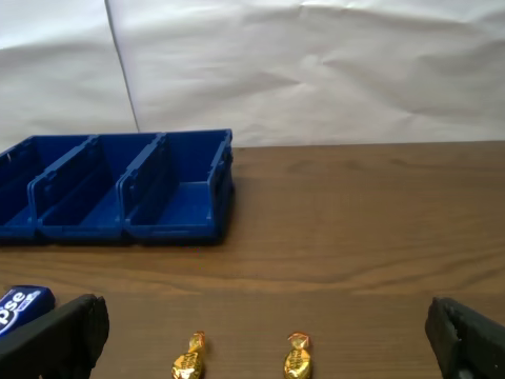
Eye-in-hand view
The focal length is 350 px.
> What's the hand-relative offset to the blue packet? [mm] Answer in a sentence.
In the tool frame, the blue packet is offset from the fingertips by 212 millimeters left, 148 millimeters down and 138 millimeters forward.
